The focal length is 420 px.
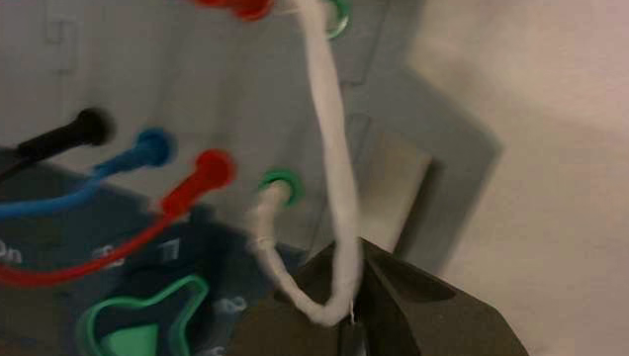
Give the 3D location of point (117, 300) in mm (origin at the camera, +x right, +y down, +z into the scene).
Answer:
(-70, 44, 151)

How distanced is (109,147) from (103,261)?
45 millimetres

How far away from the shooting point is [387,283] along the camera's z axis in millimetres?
97

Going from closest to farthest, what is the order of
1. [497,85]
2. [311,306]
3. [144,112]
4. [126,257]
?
[311,306]
[497,85]
[144,112]
[126,257]

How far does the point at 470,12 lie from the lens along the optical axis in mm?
116

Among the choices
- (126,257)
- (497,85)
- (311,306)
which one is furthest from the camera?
(126,257)

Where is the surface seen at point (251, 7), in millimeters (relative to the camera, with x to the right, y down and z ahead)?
(-18, -49, 121)

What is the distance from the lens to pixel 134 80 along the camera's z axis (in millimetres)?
140

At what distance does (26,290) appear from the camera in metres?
0.19

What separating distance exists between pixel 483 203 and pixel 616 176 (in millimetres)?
40

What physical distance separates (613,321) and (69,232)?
0.686 feet

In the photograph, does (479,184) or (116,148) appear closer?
(479,184)

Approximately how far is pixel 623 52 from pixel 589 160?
32 millimetres

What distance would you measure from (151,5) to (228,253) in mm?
88

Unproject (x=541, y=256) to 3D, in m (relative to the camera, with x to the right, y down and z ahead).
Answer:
(0.078, 0.027, 0.142)

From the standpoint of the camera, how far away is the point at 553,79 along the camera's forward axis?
11.9cm

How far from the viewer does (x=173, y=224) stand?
15.9cm

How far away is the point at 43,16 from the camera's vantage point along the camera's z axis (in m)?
0.14

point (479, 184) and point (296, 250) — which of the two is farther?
point (296, 250)

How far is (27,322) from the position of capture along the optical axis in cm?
20.0

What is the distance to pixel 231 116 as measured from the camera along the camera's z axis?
13.8cm

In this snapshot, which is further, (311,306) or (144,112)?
(144,112)

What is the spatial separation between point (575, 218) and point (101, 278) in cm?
18.2
